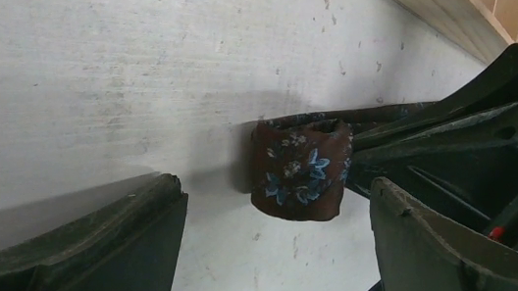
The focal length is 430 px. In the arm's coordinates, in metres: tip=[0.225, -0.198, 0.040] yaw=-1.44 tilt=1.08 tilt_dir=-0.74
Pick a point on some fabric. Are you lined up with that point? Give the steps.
Fabric: at (301, 142)
Where the gripper would land if lowered vertically: (208, 164)
Offset right in the image ~ 0.017 m
Offset up in the image ~ 0.011 m
Image right, in the arm's axes = (cos(yaw), sin(yaw)) = (cos(-1.44), sin(-1.44)) = (0.130, -0.991)
Image up, in the arm's axes = (-sin(yaw), cos(yaw)) = (0.991, 0.130)
Move = offset right * image right + offset up * image up = 0.017 * (0.130, -0.991) + 0.011 * (0.991, 0.130) = (0.013, -0.015) m
New position = tip + move = (0.225, -0.198) + (0.013, -0.015) = (0.238, -0.213) m
Distance to move = sqrt(0.013**2 + (-0.015)**2) = 0.01985 m
Lined up (within 0.02 m)? 0.01985 < 0.02, so yes
